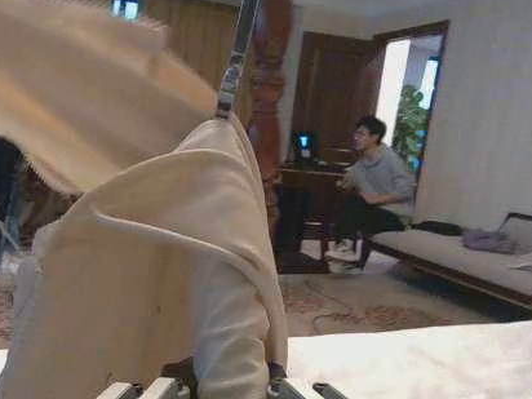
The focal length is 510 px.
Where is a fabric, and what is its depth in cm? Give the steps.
Pixel: (378, 176)
Endpoints: (360, 158), (412, 201)
Apparent size = √((412 - 360)² + (201 - 158)²) = 67 px
Physical size ≈ 50.4 cm
Distance = focal length · physical size / apparent size = 510 · 50.4 / 67 = 383.6 cm
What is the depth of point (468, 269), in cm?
318.9
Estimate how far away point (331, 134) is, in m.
5.077
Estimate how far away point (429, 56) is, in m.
4.510
